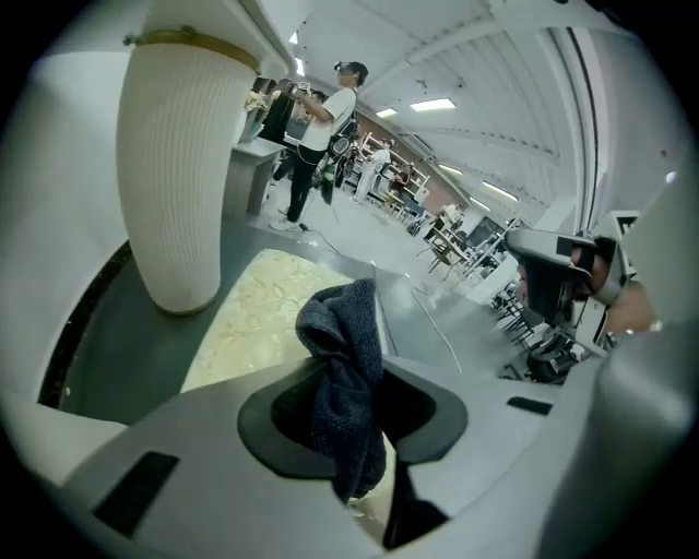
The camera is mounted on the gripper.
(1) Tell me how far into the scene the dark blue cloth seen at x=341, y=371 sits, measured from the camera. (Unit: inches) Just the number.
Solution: 2.8
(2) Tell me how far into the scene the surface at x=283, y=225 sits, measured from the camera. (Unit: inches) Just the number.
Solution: 66.0
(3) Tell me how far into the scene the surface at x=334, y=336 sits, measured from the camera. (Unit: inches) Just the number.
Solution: 2.8
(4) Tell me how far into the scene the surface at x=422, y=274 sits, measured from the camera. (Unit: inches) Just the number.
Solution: 108.4
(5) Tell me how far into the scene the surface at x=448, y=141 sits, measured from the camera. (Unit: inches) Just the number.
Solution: 135.2
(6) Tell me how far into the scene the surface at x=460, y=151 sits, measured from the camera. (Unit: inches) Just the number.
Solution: 138.3
